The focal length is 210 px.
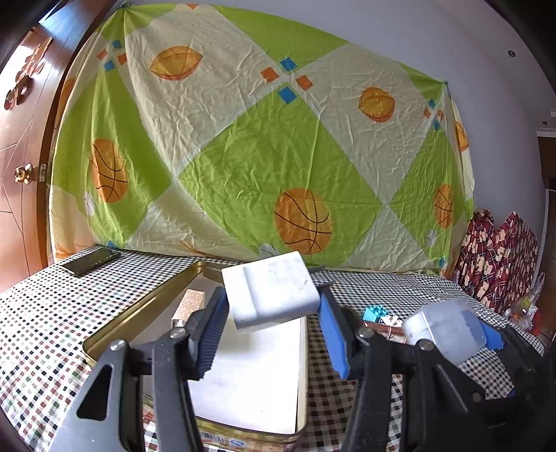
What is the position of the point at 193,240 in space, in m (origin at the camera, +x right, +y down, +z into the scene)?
(-0.194, 0.007, 0.500)

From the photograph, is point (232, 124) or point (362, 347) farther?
point (232, 124)

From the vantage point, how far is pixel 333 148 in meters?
0.479

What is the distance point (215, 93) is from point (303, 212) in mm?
362

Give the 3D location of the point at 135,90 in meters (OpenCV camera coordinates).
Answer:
(-0.348, -0.377, 0.361)

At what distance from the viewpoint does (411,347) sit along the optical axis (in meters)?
0.067

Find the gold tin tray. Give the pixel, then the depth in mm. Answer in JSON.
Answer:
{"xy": [146, 309], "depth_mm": 223}

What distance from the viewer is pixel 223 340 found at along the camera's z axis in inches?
9.49

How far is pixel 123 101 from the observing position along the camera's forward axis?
36.3 cm

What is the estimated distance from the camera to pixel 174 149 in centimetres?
42.3

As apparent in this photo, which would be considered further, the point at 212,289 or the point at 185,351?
the point at 212,289

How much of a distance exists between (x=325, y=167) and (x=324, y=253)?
0.721 ft

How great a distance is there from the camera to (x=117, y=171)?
406mm

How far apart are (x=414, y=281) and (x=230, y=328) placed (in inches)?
22.53

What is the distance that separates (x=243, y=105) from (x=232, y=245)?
1.126ft

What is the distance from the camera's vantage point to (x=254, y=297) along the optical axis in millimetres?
106

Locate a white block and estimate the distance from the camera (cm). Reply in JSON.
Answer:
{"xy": [271, 290], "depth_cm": 10.9}

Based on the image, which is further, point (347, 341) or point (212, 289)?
point (212, 289)

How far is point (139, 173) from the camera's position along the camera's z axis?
16.64 inches
